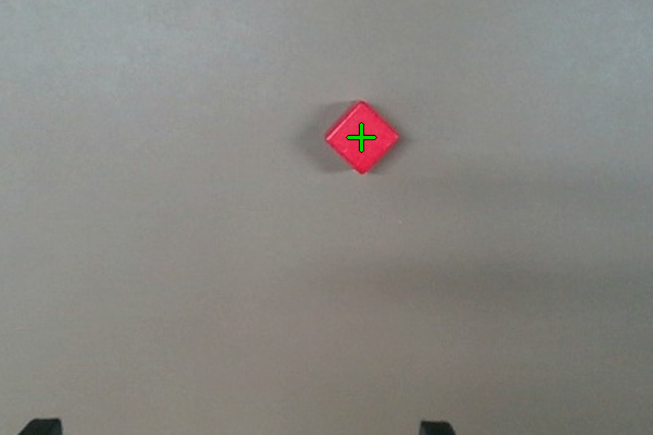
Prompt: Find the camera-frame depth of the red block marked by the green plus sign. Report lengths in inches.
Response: 21.8 inches

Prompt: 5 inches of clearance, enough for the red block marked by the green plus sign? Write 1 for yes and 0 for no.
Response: 1

